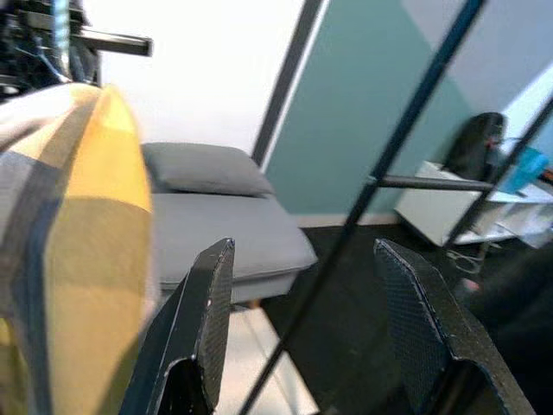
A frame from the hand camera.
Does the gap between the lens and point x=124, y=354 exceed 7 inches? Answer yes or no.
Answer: No.
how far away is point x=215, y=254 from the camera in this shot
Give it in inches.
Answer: 3.7 inches.
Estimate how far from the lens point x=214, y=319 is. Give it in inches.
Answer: 3.1 inches.
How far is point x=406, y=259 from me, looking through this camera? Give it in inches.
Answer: 3.7 inches.
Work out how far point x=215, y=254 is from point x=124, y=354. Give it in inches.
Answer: 1.4 inches.
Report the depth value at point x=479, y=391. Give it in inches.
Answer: 2.6 inches.
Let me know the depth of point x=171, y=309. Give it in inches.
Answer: 3.0 inches.
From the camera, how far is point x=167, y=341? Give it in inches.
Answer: 2.7 inches.
